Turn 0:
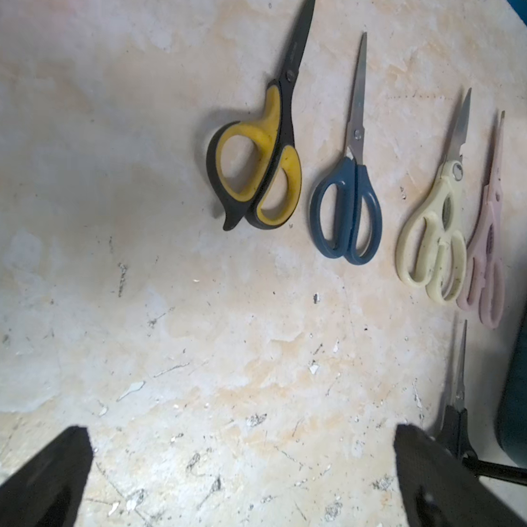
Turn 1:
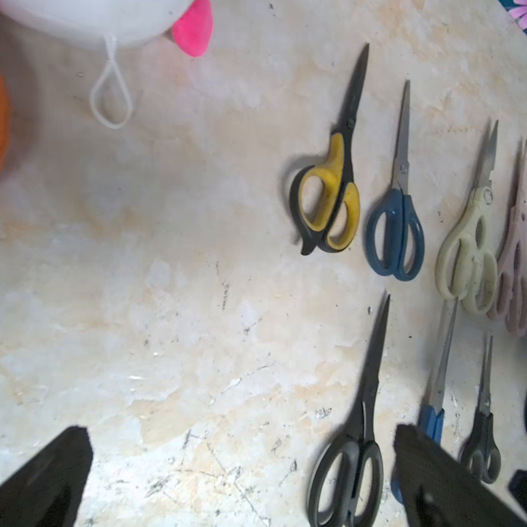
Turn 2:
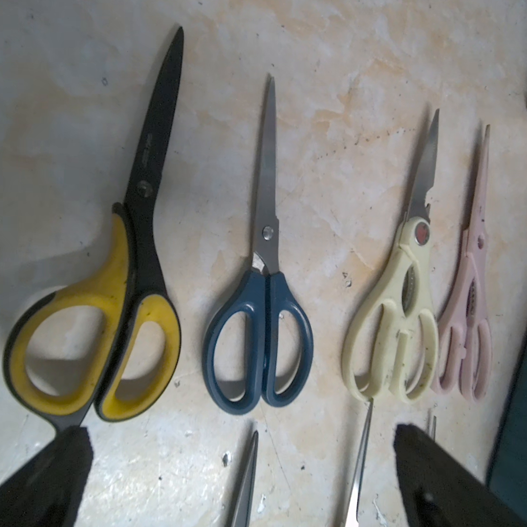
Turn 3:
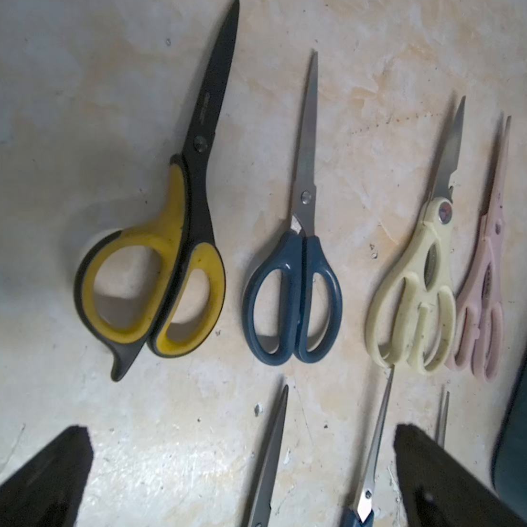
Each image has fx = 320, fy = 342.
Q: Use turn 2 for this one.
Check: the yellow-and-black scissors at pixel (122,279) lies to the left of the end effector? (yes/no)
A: yes
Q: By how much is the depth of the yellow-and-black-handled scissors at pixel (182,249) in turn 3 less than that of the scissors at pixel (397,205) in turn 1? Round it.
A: 12 centimetres
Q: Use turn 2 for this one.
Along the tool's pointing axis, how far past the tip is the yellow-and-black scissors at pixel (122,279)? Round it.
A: 6 centimetres
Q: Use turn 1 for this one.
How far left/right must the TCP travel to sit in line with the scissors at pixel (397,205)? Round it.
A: 13 centimetres right
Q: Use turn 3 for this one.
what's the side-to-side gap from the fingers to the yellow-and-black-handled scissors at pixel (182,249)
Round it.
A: 3 centimetres left
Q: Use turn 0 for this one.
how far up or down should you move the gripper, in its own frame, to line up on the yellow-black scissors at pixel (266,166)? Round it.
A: 5 centimetres up
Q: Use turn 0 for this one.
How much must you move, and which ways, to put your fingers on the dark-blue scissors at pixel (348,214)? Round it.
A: 7 centimetres right / 1 centimetre up / 15 centimetres forward
